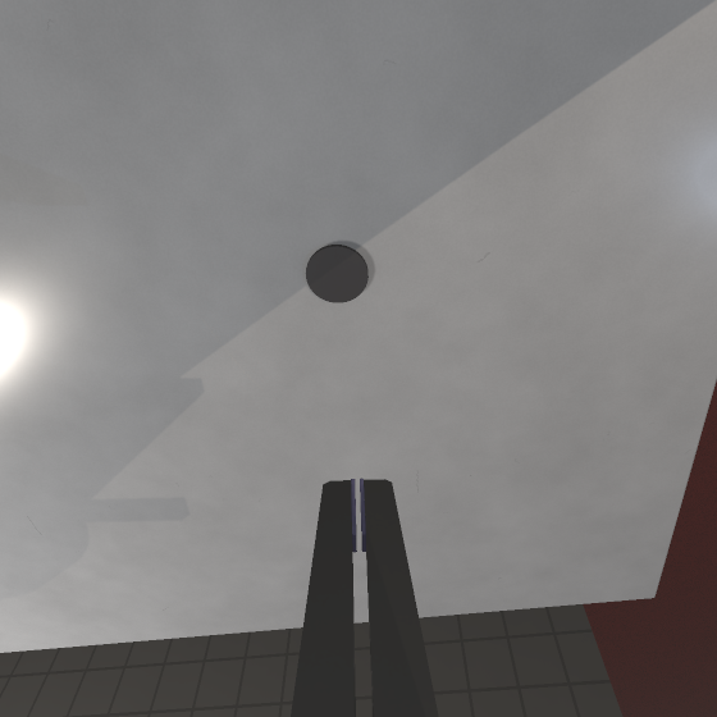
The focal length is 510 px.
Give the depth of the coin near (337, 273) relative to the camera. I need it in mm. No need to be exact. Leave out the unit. 205
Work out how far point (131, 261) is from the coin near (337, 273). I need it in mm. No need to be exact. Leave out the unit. 83
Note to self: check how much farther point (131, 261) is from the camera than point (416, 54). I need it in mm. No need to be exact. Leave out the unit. 42
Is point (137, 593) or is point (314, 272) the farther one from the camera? point (137, 593)
